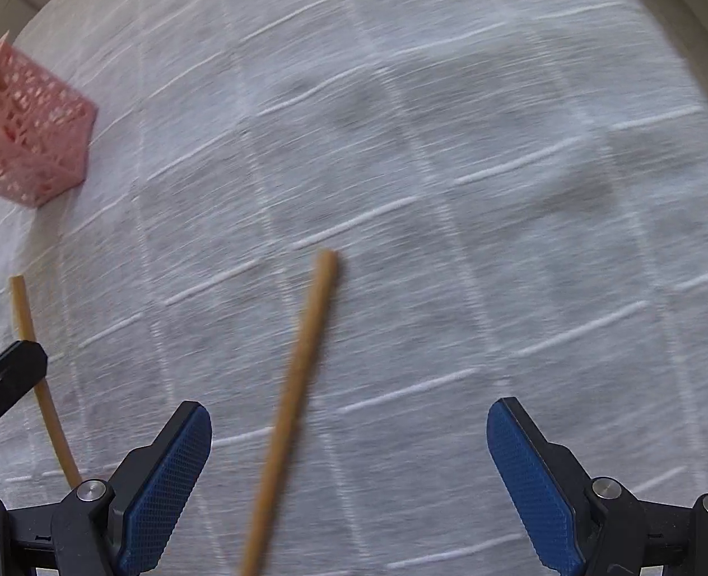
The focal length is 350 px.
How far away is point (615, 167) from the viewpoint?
0.105 meters

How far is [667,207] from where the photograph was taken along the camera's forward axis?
0.325 ft

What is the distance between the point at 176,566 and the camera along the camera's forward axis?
5.37 inches

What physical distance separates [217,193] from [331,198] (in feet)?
0.162

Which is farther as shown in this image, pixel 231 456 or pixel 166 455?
pixel 231 456

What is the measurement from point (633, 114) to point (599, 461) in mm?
121

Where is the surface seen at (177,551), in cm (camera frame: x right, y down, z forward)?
(-8.1, 12.1, 13.7)

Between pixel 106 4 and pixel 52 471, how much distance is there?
0.345 metres

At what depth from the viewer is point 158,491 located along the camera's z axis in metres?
0.071

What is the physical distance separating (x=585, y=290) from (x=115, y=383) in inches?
7.57

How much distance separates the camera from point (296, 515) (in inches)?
4.91

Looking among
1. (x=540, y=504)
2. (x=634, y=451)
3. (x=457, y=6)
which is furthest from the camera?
(x=457, y=6)

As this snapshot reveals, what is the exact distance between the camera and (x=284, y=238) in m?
0.135

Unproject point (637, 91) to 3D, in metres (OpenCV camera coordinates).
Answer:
(0.106, -0.073, 0.105)

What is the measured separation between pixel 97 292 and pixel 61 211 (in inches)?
2.75

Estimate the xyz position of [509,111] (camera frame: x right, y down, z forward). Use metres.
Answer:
(0.054, -0.060, 0.118)

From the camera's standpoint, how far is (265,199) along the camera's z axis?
0.139 metres

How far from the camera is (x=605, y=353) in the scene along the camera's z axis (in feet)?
0.336

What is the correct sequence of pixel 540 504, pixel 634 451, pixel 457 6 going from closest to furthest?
1. pixel 540 504
2. pixel 634 451
3. pixel 457 6

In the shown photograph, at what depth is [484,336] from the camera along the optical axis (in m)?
0.114

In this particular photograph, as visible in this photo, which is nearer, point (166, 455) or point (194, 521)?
point (166, 455)

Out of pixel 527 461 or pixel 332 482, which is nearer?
pixel 527 461

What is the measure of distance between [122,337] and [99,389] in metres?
0.032
